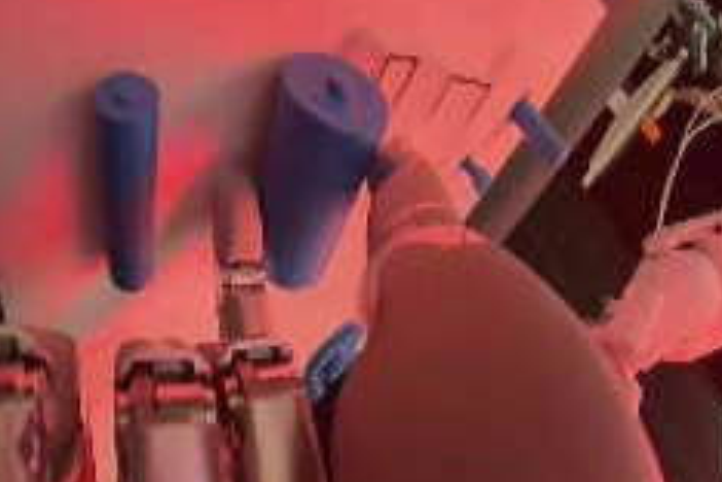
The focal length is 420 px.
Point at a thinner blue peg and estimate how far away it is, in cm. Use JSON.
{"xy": [128, 168], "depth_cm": 8.4}
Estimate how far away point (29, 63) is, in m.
0.07
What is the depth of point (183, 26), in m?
0.09
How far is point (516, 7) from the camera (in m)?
0.17
